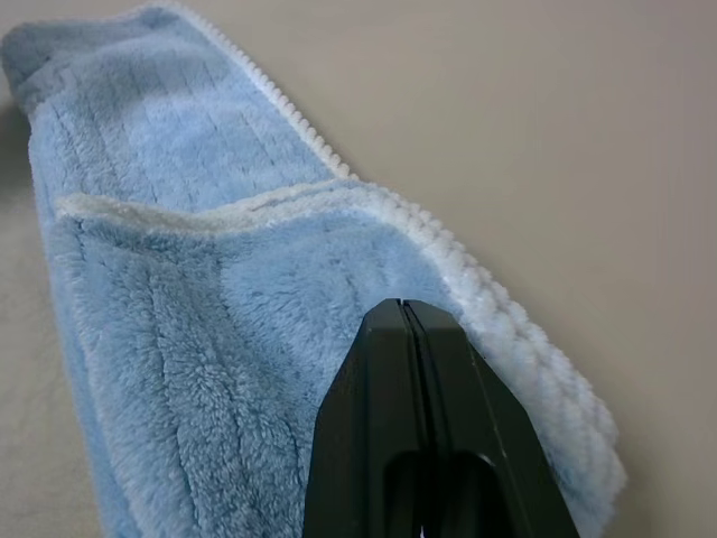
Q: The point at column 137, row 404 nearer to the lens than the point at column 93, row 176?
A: Yes.
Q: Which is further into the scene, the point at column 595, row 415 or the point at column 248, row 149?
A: The point at column 248, row 149.
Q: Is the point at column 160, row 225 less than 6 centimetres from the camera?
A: No.
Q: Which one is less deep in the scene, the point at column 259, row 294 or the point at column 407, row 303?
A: The point at column 407, row 303.
